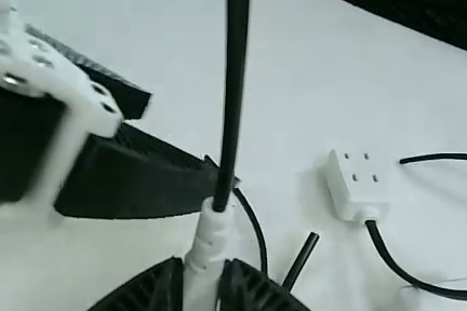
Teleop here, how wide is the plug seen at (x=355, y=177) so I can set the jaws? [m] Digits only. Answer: 0.032
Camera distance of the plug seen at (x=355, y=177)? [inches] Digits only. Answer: 10.9
